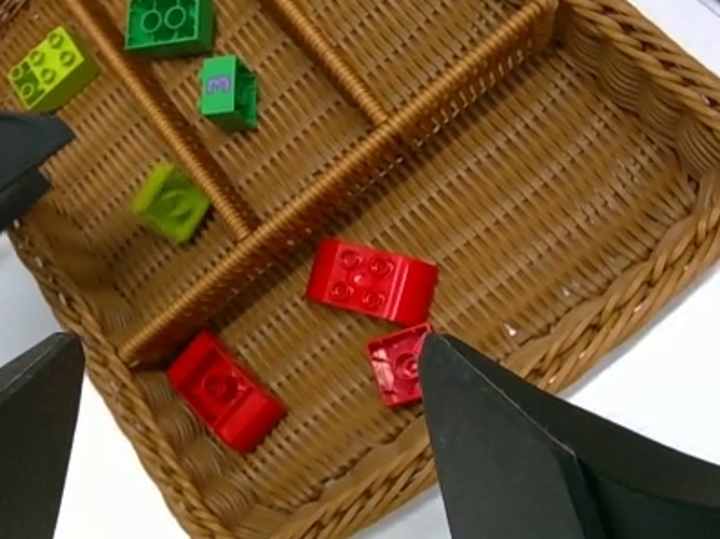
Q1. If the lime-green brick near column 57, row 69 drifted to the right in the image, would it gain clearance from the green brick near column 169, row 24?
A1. no

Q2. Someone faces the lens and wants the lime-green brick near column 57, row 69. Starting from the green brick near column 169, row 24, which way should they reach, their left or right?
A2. right

